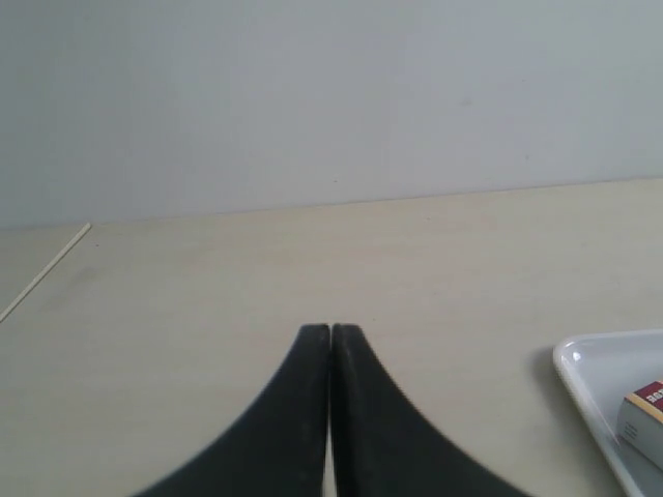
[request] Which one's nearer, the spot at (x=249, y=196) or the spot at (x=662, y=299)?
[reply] the spot at (x=662, y=299)
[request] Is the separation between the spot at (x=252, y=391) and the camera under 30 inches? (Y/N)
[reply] Y
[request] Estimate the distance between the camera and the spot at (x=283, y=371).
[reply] about 3.6 inches
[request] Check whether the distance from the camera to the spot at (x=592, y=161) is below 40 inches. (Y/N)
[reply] Y
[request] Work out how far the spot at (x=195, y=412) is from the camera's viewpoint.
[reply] about 15.3 inches
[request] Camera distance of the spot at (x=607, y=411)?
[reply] about 13.6 inches
